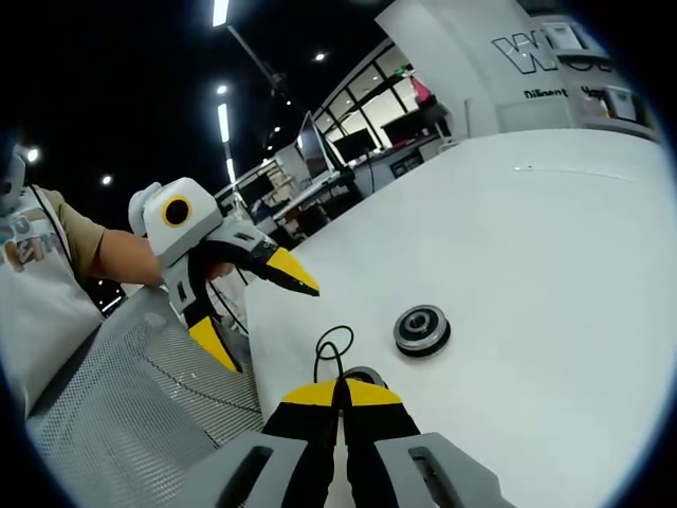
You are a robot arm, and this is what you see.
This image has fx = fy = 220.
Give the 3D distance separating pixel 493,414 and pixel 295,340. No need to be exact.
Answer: 219 mm
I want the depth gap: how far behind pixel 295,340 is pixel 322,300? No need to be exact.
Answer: 46 mm
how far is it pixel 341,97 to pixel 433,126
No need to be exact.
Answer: 2261 mm
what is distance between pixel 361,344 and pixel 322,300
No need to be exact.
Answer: 114 mm
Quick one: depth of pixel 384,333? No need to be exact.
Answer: 194 mm
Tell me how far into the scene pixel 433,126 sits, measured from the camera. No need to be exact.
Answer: 1826 mm
